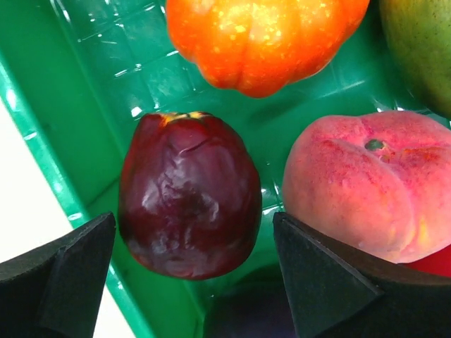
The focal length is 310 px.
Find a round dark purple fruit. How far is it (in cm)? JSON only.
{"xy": [189, 204], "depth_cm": 12.6}
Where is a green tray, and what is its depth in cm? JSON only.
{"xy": [87, 70], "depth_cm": 18.0}
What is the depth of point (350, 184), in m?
0.12
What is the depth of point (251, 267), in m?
0.20
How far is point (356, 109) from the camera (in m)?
0.17
